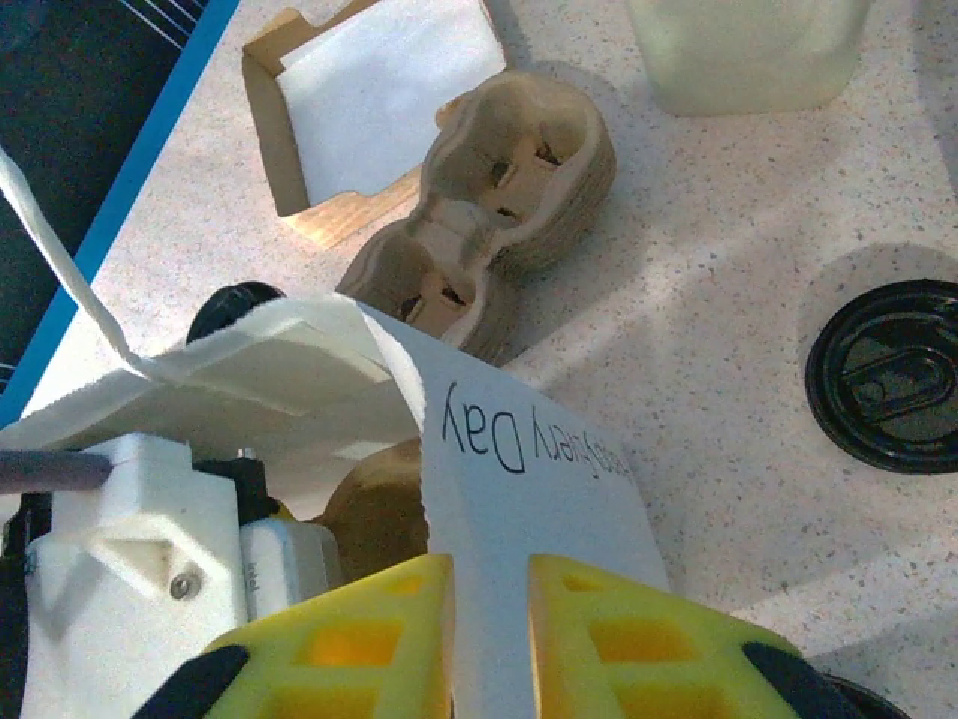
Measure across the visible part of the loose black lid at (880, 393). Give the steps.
Physical span ~ 8.6 cm
Opposite edges: (880, 286), (880, 468)
Apparent span = 468 - 286 = 182 px
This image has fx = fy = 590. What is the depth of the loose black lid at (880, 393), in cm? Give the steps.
Depth = focal length * physical span / apparent span = 590 * 8.6 / 182 = 27.9 cm
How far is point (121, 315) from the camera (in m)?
0.61
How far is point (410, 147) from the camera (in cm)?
47.8
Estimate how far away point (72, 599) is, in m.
0.14
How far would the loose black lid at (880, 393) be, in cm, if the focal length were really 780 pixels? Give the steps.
Depth = focal length * physical span / apparent span = 780 * 8.6 / 182 = 36.9 cm
